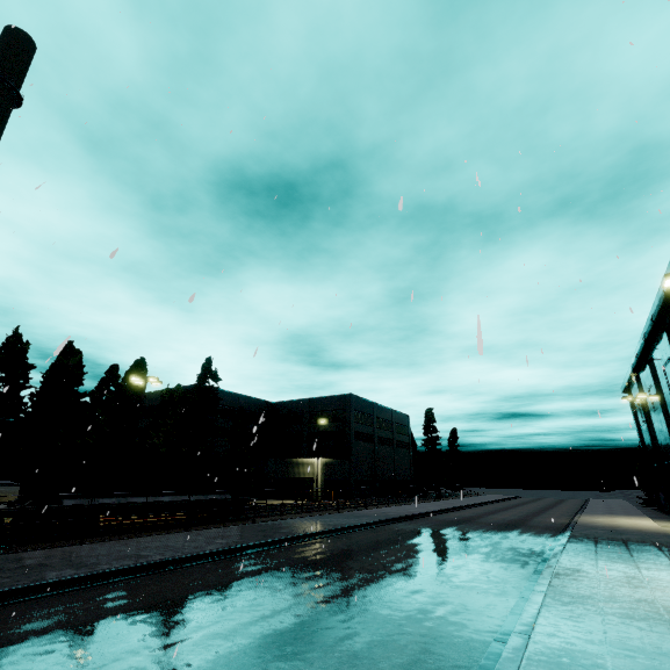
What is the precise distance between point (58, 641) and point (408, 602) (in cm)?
819

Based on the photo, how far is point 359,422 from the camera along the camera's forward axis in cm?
5906

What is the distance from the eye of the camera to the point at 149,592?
1039 cm

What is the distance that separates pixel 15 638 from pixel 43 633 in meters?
0.46

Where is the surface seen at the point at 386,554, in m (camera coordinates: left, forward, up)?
(-2.24, 16.48, -9.84)

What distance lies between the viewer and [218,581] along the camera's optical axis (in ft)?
38.4

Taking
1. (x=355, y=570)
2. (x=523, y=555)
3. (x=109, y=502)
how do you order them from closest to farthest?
(x=355, y=570) → (x=523, y=555) → (x=109, y=502)

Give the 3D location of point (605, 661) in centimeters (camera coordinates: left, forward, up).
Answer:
(-471, 652, -572)

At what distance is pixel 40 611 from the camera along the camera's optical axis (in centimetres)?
878

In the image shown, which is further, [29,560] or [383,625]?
[29,560]

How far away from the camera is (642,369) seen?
1473 inches

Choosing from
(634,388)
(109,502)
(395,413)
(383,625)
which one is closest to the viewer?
(383,625)

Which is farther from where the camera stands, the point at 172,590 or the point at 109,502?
the point at 109,502

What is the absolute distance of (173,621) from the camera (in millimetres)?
8386

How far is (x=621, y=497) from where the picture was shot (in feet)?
239

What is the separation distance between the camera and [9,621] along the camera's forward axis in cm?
812

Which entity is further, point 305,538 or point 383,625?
point 305,538

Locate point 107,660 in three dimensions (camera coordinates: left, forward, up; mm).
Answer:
(4143, 6580, -5927)

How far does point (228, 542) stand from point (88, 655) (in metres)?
10.8

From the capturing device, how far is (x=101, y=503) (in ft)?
58.8

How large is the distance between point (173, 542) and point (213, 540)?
1766mm

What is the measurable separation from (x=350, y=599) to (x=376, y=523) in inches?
686

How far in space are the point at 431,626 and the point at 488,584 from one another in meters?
4.73
